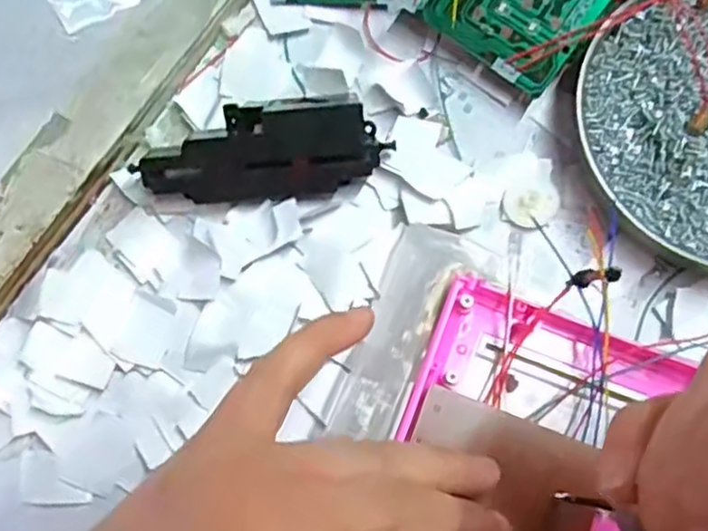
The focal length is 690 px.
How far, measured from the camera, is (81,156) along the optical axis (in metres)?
0.294

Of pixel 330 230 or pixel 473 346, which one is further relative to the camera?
pixel 330 230

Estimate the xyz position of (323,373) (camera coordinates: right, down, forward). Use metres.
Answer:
(-0.013, 0.044, 0.279)

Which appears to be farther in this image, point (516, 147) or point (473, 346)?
point (516, 147)

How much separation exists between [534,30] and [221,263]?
0.167 metres

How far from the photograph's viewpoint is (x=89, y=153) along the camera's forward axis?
11.58 inches

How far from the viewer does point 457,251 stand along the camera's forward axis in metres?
0.269

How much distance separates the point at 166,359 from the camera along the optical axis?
0.282 m

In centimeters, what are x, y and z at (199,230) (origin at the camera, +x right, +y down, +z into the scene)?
(-6.6, -1.5, 29.2)

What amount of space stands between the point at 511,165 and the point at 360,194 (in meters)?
0.070

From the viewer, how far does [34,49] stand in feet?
1.003

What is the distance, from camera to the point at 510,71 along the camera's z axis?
0.304m

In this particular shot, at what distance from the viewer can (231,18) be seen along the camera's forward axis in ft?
1.048

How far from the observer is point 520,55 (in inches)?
11.87

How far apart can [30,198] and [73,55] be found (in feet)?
0.227

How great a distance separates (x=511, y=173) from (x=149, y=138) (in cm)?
16.3

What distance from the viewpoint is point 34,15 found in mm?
310

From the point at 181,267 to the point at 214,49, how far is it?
10.8 centimetres

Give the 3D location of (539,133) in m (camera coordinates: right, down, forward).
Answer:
(0.085, -0.060, 0.314)

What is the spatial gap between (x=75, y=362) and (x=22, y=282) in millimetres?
43
